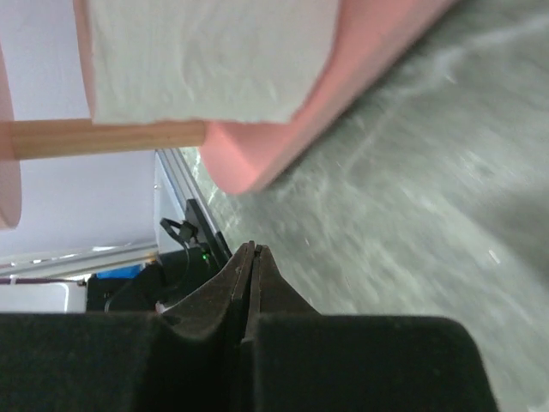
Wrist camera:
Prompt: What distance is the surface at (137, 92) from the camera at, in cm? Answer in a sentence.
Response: Measured from the camera, the surface at (137, 92) is 14.8 centimetres away.

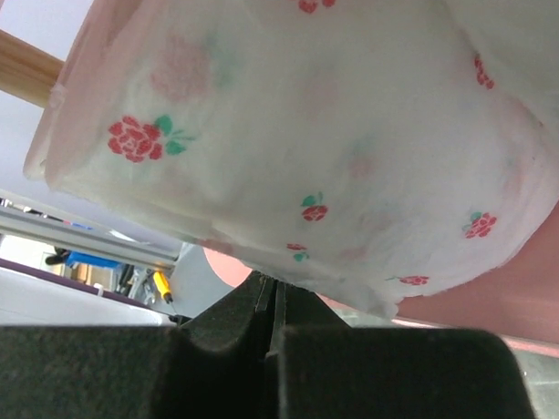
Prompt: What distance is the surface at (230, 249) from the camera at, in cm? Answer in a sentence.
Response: Measured from the camera, the surface at (230, 249) is 11.9 centimetres away.

